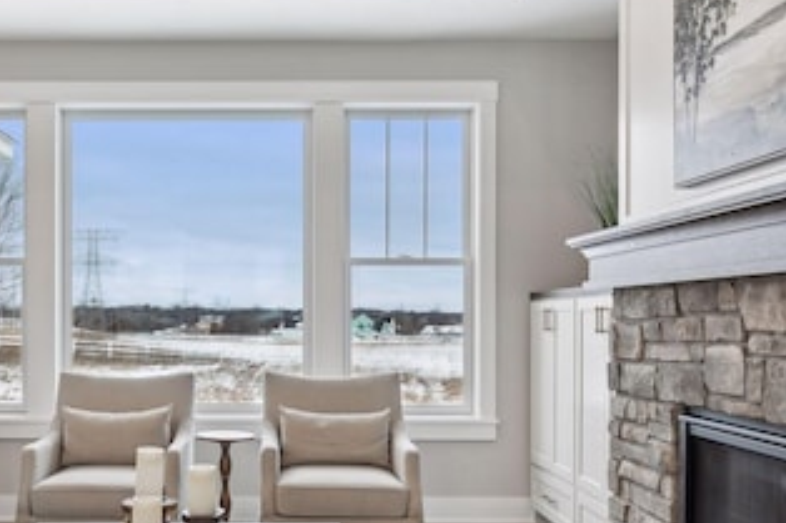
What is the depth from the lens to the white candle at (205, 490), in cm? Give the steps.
Edges: (203, 464), (203, 516)
Actual size across the view ≈ 11.9 cm
Size in the image = 516 − 464 = 52 px
Focal length ≈ 970 px
Distance = focal length × actual size ÷ size in the image = 970 × 11.9 ÷ 52 = 222.0 cm
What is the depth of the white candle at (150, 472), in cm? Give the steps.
Edges: (151, 446), (149, 497)
Actual size across the view ≈ 11.3 cm
Size in the image = √((151 − 149)² + (497 − 446)²) = 51 px
Distance = focal length × actual size ÷ size in the image = 970 × 11.3 ÷ 51 = 214.9 cm
